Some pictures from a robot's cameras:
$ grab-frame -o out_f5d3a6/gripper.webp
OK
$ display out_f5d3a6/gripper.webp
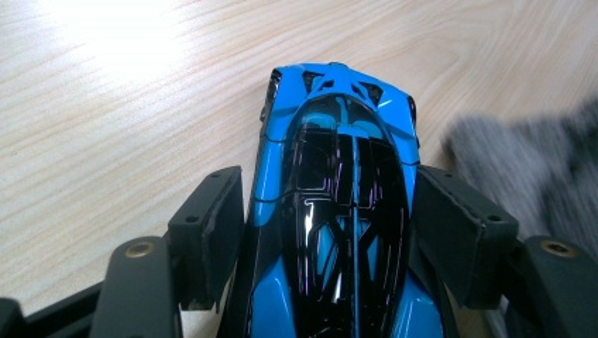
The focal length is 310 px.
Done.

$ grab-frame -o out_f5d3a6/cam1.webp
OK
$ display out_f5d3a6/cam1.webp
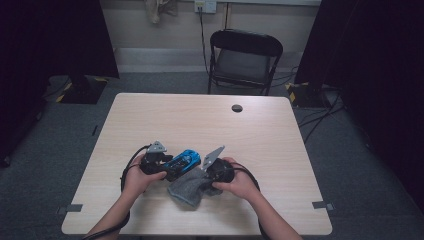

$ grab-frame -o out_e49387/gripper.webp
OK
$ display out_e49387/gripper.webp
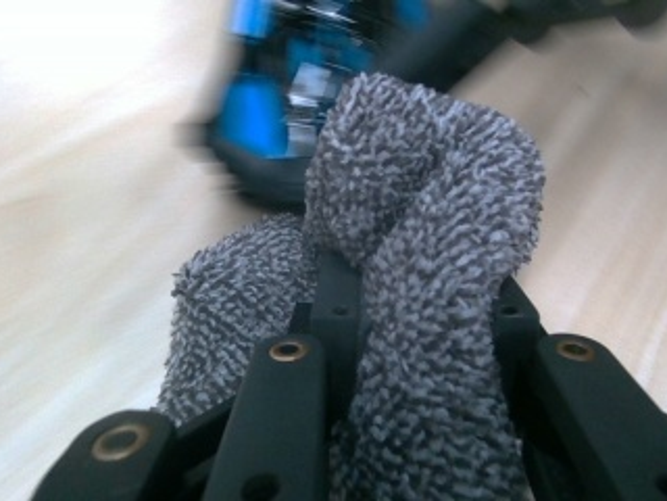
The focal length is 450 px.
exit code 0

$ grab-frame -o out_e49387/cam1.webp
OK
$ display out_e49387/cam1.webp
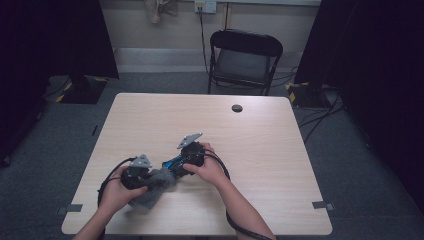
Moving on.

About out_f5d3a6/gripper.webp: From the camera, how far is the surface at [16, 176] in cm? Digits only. 11.4
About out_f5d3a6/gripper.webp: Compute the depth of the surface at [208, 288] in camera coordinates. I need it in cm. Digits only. 6.7
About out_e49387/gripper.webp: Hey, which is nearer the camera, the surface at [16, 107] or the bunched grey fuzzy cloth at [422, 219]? bunched grey fuzzy cloth at [422, 219]
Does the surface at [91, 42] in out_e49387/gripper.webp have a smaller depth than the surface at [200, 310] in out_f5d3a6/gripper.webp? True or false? False
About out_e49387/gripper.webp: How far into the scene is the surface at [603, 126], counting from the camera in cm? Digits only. 17.3
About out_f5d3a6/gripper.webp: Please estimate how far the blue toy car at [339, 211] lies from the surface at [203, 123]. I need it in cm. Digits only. 8.7
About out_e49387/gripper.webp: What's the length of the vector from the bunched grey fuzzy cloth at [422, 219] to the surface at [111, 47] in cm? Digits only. 14.6
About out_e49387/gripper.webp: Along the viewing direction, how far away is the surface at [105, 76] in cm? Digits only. 15.9
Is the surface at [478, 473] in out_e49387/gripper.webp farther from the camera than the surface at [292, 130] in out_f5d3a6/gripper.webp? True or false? False
